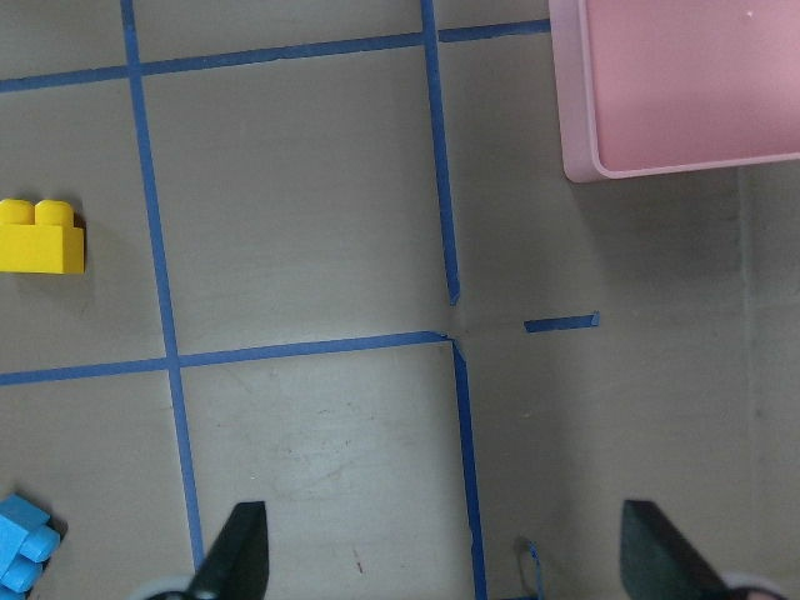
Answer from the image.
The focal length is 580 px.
Operator: how do i move the hand so it points straight at the yellow brick, left/right and up/down
(a) left by 29.7 centimeters, then down by 7.5 centimeters (b) left by 29.7 centimeters, then up by 7.5 centimeters (c) right by 29.7 centimeters, then up by 7.5 centimeters (d) right by 29.7 centimeters, then down by 7.5 centimeters
Robot: (b)
Operator: How much more must the gripper move forward for its fingers to be level with the yellow brick?
(a) 29.8 centimeters (b) 17.5 centimeters (c) 10.3 centimeters (d) 50.7 centimeters
Robot: (a)
